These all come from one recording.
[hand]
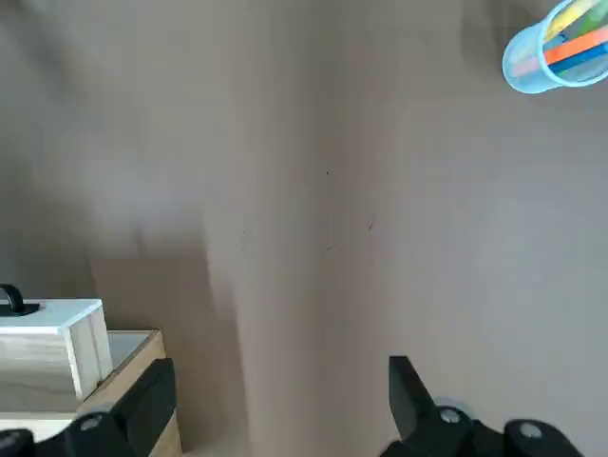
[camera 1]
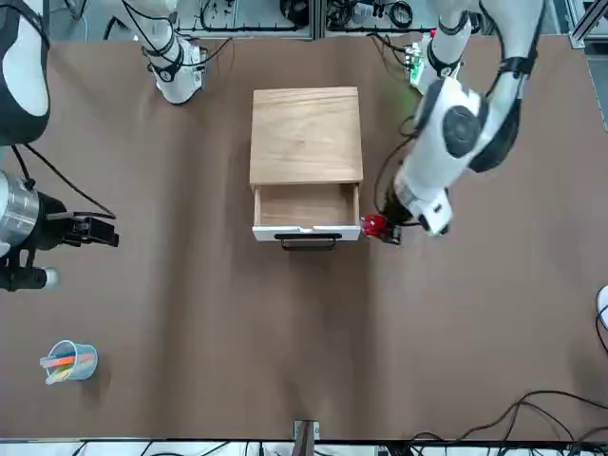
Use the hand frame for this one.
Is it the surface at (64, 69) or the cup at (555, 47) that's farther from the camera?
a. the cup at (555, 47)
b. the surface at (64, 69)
b.
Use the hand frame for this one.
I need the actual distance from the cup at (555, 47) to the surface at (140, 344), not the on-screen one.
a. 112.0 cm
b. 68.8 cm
b.
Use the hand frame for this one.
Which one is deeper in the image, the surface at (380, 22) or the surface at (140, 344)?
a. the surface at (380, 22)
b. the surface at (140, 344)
b.
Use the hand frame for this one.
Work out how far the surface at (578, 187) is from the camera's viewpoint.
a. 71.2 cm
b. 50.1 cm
b.
